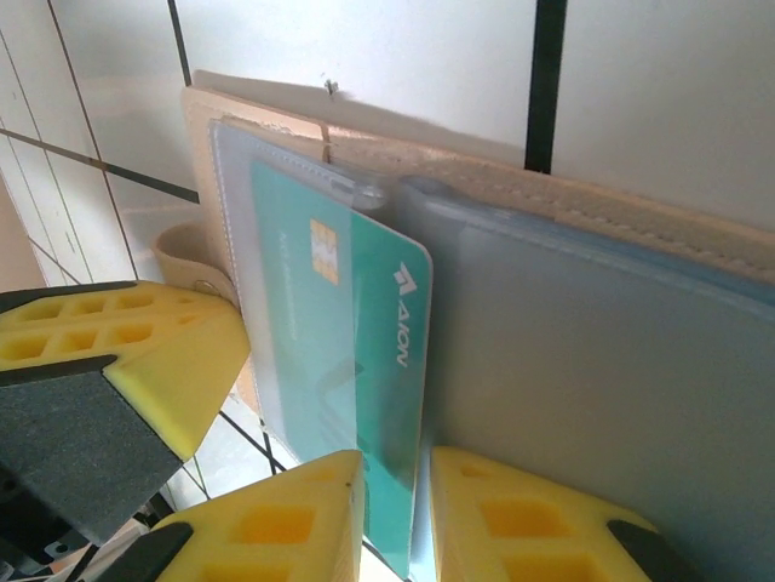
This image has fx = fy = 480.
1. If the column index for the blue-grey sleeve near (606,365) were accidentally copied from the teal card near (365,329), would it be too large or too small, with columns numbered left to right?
too small
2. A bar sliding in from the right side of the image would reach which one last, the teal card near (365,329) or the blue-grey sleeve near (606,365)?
the teal card
